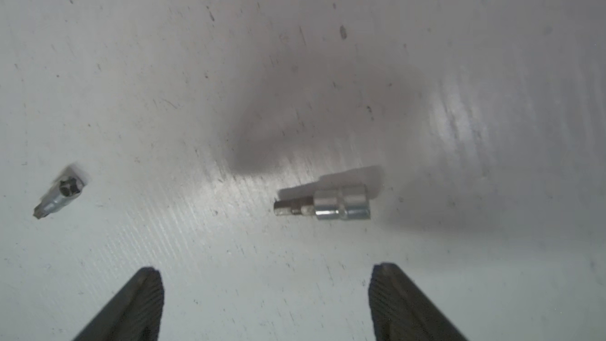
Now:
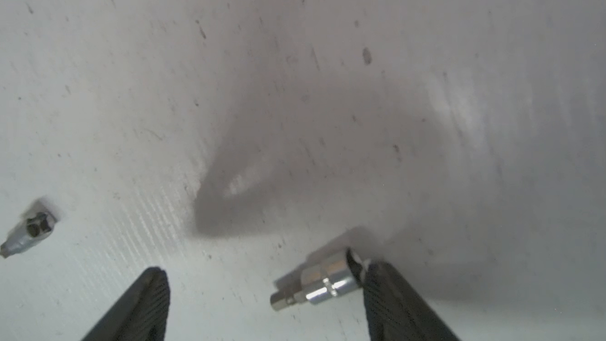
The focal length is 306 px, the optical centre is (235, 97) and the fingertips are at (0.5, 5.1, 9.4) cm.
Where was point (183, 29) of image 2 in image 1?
[196, 13]
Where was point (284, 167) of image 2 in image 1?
[278, 129]
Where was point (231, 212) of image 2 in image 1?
[235, 169]
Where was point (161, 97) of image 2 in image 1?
[177, 72]
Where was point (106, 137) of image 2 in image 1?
[130, 108]
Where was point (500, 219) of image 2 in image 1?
[457, 167]
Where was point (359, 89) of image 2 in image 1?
[338, 60]
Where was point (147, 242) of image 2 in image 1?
[162, 201]
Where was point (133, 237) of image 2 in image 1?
[150, 197]
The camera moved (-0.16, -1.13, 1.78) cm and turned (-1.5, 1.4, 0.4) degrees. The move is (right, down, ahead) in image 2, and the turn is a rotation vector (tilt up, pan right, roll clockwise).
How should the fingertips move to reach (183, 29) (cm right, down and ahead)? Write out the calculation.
Match in image 1: (196, 13)
Lens distortion: small, but non-square pixels can throw off triangulation
Depth by eye: about 8.3 cm
Right of the camera: about -1.4 cm
Down from the camera: about -1.7 cm
Offset = (right, down, depth) - fingertips = (-1.4, -1.7, 8.3) - (0.5, 5.1, 9.4) = (-1.9, -6.8, -1.1) cm
Would the fingertips close on that exact spot? no
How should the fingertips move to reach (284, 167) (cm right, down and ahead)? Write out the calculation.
Match in image 1: (278, 129)
Lens distortion: small
Without the rotation = (278, 129) rotated by (1.5, -1.4, -0.4) degrees = (270, 121)
Disparity in y = 121 - 167 = -46 px
Pixels from centre = 121 - 97 = 24 px
Depth = (focal length * move down - pixels from centre * move ahead) / disparity = (306 * (-1.13) - 24 * 1.78) / (-46) = (-345.78 - 42.72) / (-46) = -388.5 / (-46) = 8.4 cm
Right of the camera = (x - centre x) * depth / focal length = (284 - 235) * 8.4 / 306 = 1.3 cm
Down from the camera = (y - centre y) * depth / focal length = (167 - 97) * 8.4 / 306 = 1.9 cm
Offset = (right, down, depth) - fingertips = (1.3, 1.9, 8.4) - (0.5, 5.1, 9.4) = (0.8, -3.2, -1.0) cm
Would the fingertips close on that exact spot? no
